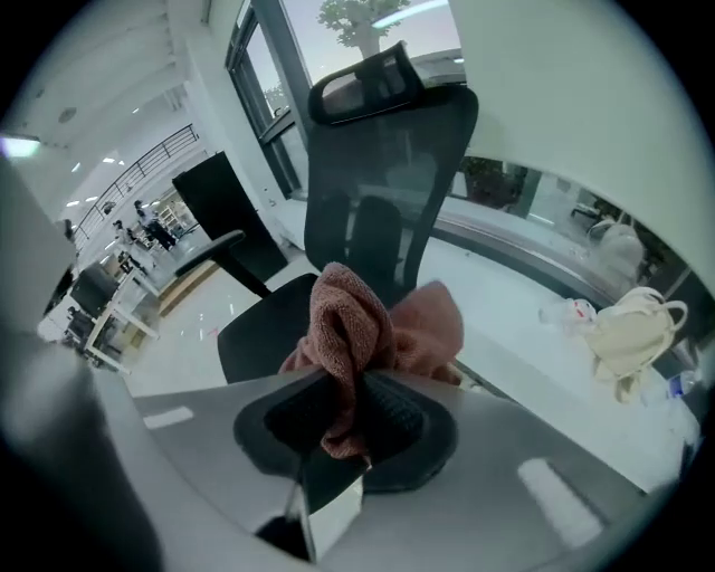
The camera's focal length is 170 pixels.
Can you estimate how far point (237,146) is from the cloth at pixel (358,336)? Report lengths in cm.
198.6 centimeters
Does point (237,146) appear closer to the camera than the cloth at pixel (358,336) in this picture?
No
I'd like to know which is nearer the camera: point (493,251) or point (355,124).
Point (355,124)
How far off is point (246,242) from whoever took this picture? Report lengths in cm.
116.8 centimeters
